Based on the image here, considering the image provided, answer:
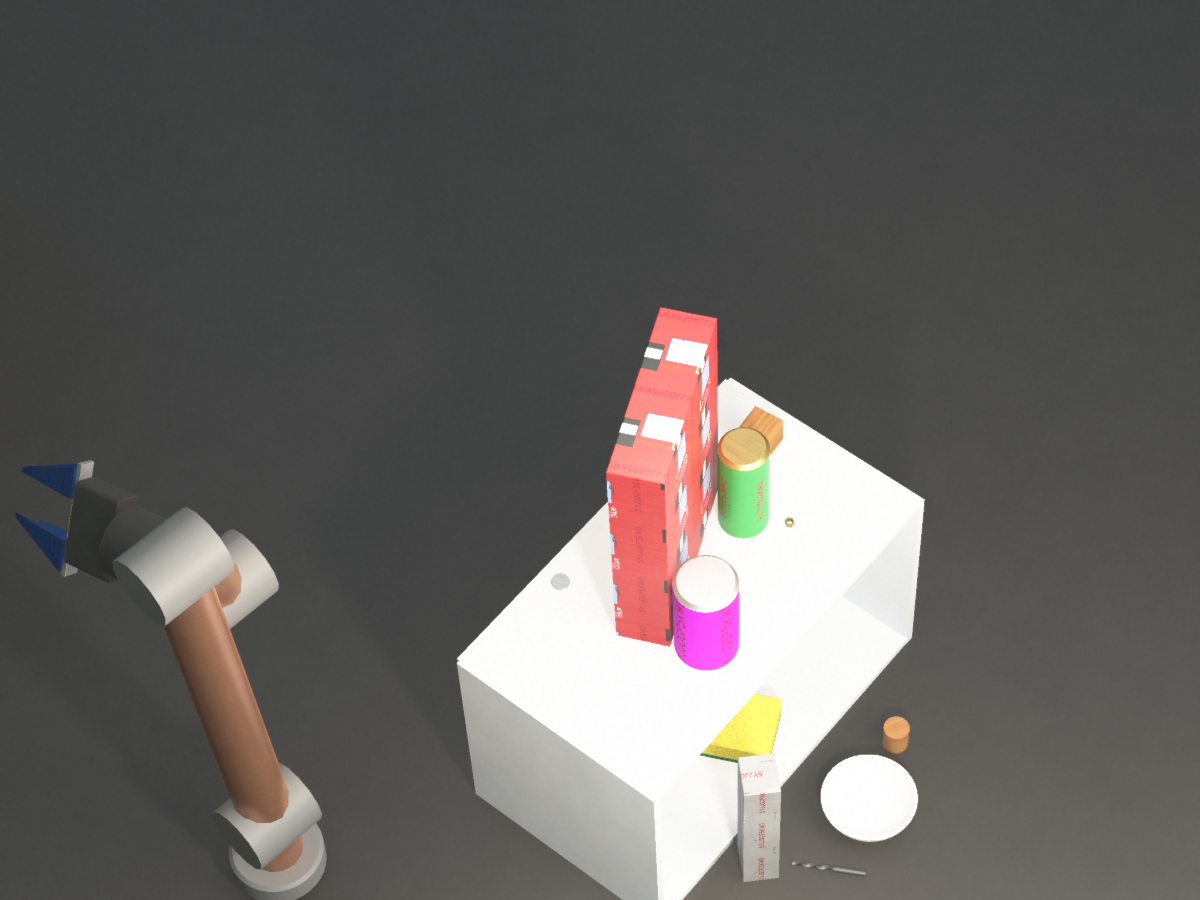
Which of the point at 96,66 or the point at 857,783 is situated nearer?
the point at 857,783

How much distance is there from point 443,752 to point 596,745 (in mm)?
362

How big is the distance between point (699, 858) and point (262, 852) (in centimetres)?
46.6

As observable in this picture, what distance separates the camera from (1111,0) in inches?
157.19

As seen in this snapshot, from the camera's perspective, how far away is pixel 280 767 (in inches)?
127.58

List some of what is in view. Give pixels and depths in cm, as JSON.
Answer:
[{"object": "can", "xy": [706, 612], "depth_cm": 303.2}, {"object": "coin", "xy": [560, 581], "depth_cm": 319.4}]

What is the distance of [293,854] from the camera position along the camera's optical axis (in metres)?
3.279

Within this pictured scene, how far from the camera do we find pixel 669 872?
10.835ft

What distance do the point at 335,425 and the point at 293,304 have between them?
0.190m

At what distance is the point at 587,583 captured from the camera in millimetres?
3194

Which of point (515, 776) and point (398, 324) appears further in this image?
point (398, 324)

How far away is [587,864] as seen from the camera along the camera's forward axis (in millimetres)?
3293

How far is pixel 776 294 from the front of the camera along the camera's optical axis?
3.744 meters

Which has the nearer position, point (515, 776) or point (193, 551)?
point (193, 551)

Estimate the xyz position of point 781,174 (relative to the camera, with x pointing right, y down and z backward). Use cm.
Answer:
(22.5, -34.1, -384.9)

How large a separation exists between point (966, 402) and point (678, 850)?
0.679m

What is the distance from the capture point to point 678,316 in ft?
9.883

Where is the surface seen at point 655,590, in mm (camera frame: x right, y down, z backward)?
(55, 139, -3063)
